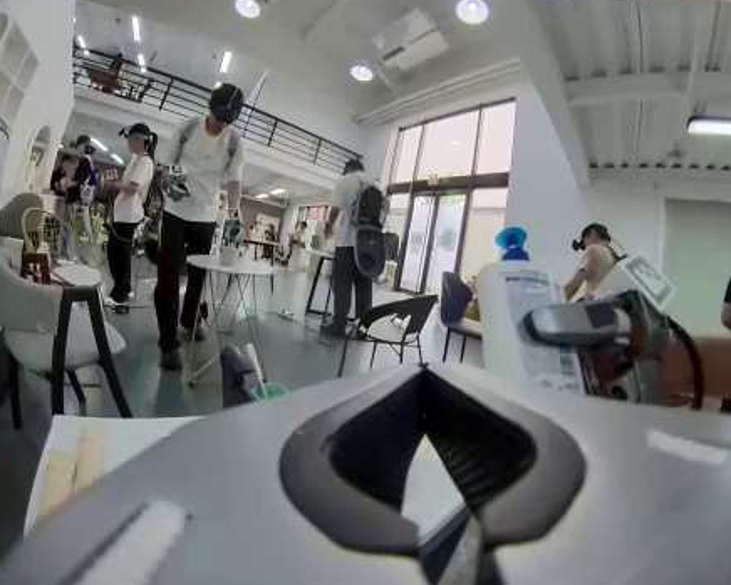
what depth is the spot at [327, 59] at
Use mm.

4614 mm

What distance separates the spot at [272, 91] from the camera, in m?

4.612 m

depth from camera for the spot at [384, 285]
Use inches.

218.8 in

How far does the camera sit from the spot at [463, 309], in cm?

197.8 cm

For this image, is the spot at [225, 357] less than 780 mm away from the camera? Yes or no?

Yes

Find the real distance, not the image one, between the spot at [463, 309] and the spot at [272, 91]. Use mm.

6116 mm

